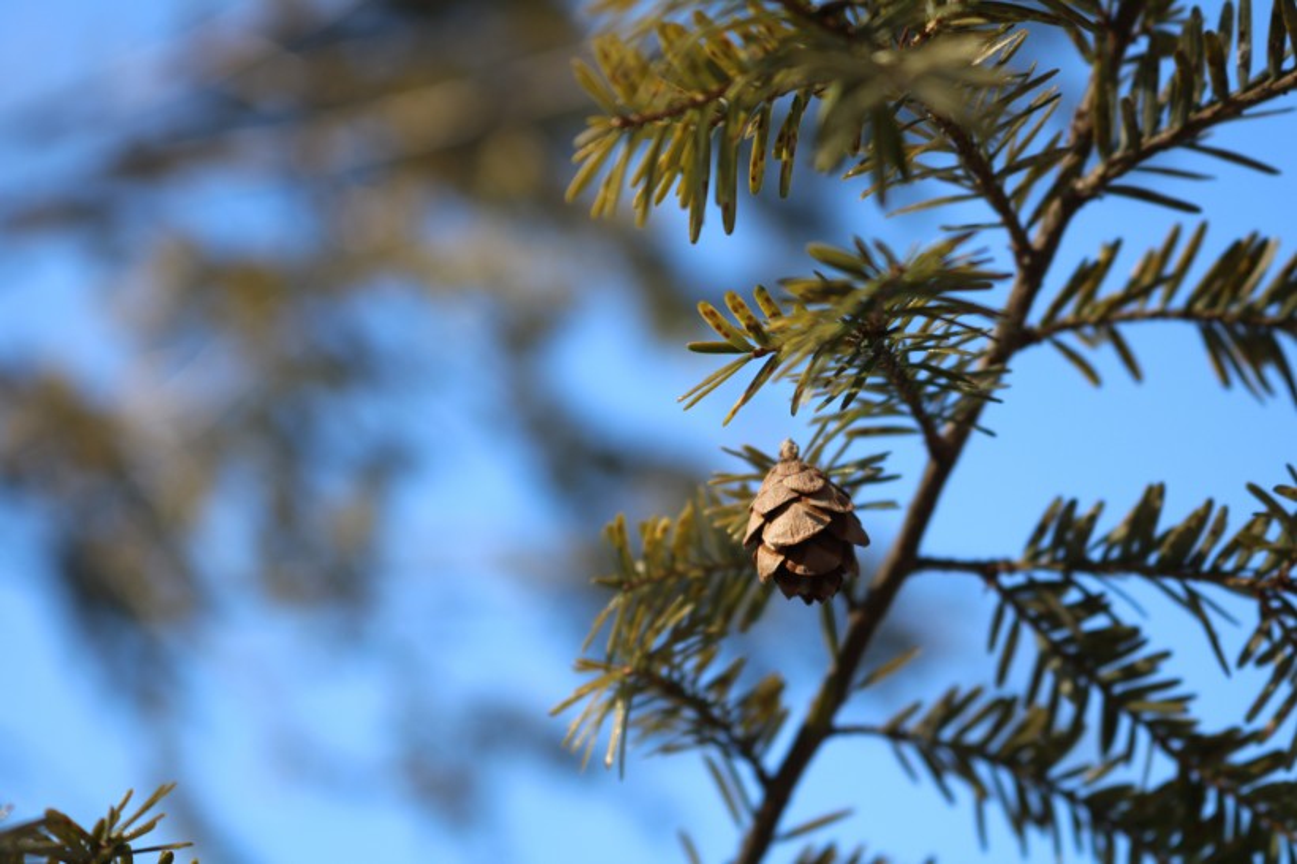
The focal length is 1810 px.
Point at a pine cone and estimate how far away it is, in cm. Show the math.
Pixel: (802, 530)
Edges: (783, 443), (820, 600)
Size in the image = √((820 − 783)² + (600 − 443)²) = 161 px
Real size ≈ 1.8 cm
Depth = focal length × real size / size in the image = 1810 × 1.8 / 161 = 20.2 cm
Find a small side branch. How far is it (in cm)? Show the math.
Pixel: (1005, 768)
Edges: (837, 727), (1169, 856)
Size in the image = √((1169 − 837)² + (856 − 727)²) = 356 px
Real size ≈ 4.8 cm
Depth = focal length × real size / size in the image = 1810 × 4.8 / 356 = 24.4 cm
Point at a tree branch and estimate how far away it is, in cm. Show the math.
Pixel: (919, 507)
Edges: (748, 861), (1134, 7)
Size in the image = √((1134 − 748)² + (861 − 7)²) = 937 px
Real size ≈ 12.0 cm
Depth = focal length × real size / size in the image = 1810 × 12.0 / 937 = 23.2 cm
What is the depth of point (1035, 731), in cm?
24.1
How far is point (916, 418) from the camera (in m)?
0.220
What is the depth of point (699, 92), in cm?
19.3
